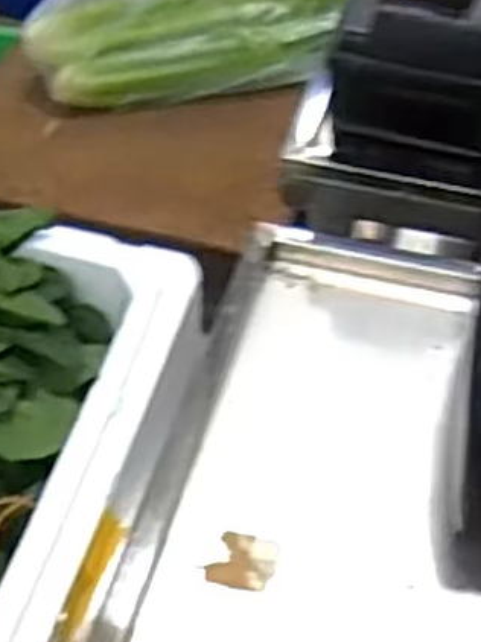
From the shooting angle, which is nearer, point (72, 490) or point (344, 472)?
point (72, 490)

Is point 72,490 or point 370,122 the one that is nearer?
point 72,490

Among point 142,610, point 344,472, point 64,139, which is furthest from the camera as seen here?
point 64,139

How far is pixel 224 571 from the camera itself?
2.112ft

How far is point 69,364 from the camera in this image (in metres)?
0.645

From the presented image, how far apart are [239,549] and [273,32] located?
0.796 m

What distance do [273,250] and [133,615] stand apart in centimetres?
33.3

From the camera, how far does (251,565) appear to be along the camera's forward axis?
0.647 meters

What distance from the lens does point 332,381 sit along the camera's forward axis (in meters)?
0.939

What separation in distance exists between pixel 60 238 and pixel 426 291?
11.64 inches

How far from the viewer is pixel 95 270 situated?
2.209ft

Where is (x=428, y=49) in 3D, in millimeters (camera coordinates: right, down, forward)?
(142, -206, 800)

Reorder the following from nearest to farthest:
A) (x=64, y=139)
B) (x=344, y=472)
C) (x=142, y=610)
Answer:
(x=142, y=610), (x=344, y=472), (x=64, y=139)

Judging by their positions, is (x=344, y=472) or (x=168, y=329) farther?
(x=344, y=472)

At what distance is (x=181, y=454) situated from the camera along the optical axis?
2.286 feet

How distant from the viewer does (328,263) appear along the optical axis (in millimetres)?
833

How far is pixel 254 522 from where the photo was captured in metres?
0.711

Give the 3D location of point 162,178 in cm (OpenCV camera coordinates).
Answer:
(-9.1, -16.4, 119.9)

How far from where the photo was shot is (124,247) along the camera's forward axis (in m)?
0.687

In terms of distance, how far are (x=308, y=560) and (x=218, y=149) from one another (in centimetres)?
68.1

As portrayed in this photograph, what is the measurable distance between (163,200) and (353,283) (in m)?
0.408

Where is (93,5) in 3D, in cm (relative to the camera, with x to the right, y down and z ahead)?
(-17.4, -37.3, 122.2)

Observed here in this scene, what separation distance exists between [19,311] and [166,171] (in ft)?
1.908
